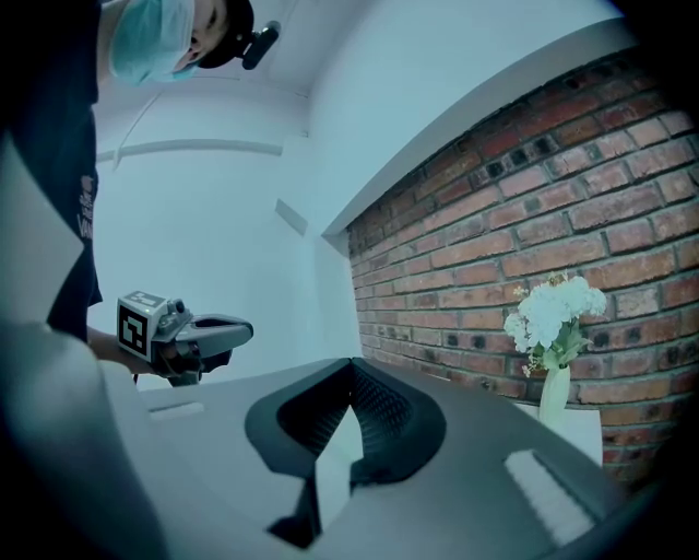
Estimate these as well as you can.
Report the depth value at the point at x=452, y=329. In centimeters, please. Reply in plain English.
Looking through the camera, the point at x=452, y=329 is about 41.2 centimeters away.
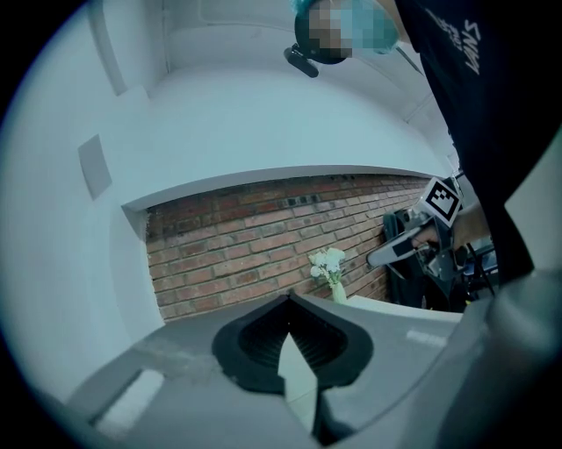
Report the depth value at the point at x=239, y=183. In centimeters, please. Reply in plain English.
Looking through the camera, the point at x=239, y=183 is about 55.1 centimeters away.
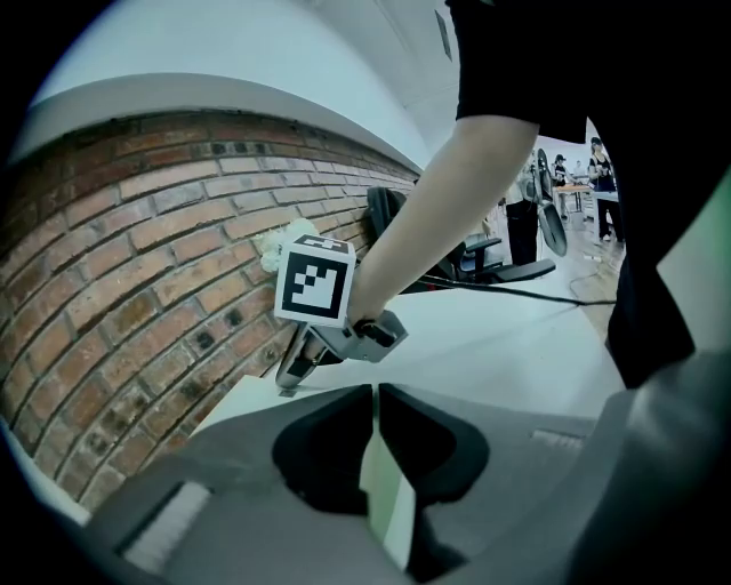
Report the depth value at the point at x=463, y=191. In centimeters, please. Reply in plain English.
Looking through the camera, the point at x=463, y=191 is about 11.5 centimeters away.
